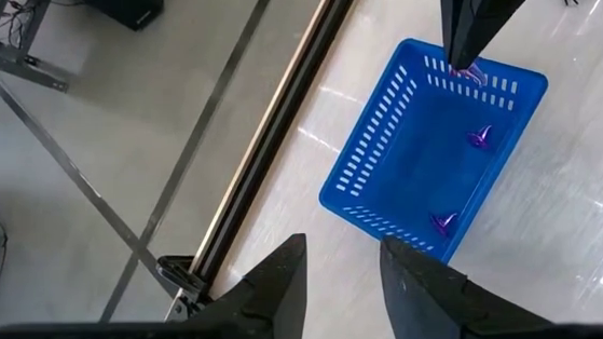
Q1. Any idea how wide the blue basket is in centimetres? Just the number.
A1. 11

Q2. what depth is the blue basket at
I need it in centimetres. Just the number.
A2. 32

